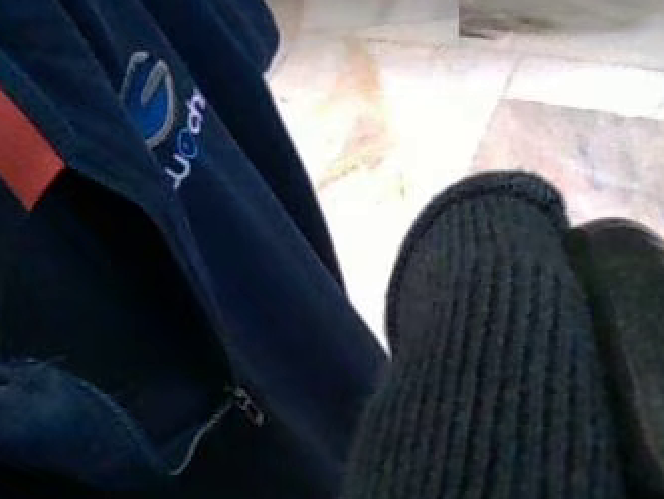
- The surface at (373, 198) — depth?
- 102.7 centimetres
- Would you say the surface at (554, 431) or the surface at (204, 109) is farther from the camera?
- the surface at (204, 109)
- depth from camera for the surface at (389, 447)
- 6.2 centimetres
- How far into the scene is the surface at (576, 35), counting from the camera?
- 110.1 centimetres
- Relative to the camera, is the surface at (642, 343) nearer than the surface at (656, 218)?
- yep
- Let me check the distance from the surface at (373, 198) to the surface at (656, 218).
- 34.5 centimetres
